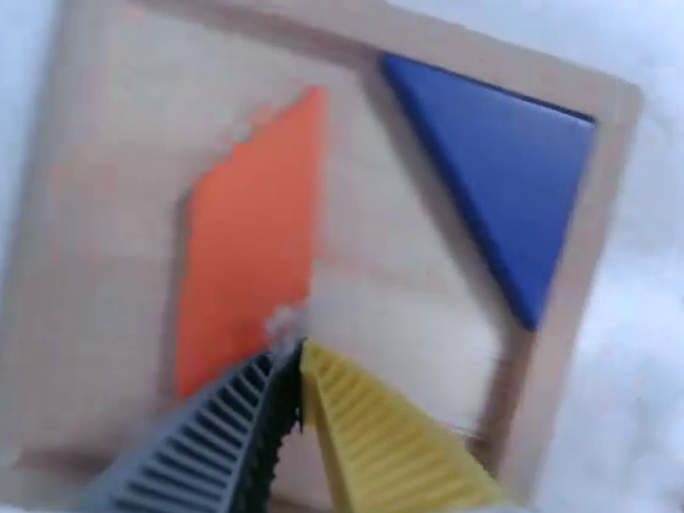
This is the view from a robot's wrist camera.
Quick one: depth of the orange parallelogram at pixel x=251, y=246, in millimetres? around 120 millimetres
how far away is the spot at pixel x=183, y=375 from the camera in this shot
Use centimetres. around 12.1 centimetres
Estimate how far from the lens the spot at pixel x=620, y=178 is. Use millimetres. around 124 millimetres
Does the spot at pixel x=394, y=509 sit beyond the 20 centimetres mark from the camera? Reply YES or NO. NO
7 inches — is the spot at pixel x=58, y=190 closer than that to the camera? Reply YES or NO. YES
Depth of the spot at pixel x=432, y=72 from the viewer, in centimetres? around 11.8 centimetres
